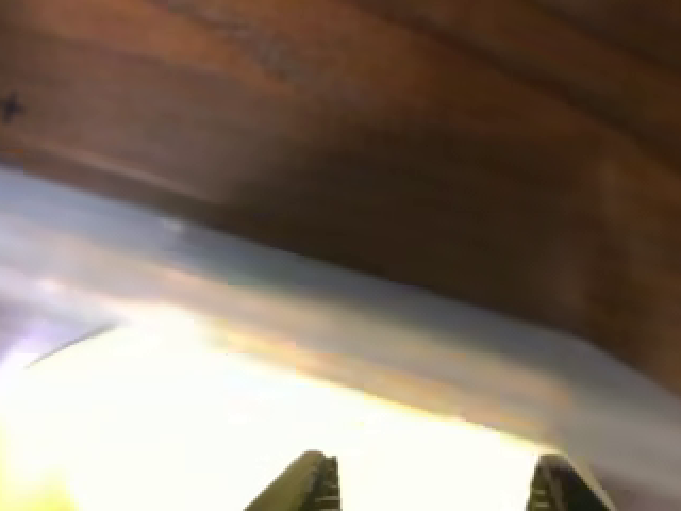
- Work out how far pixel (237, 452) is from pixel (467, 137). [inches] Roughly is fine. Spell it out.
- Three inches.
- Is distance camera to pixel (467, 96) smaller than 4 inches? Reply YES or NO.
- NO.
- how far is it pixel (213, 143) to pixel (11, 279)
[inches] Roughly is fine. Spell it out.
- Two inches.
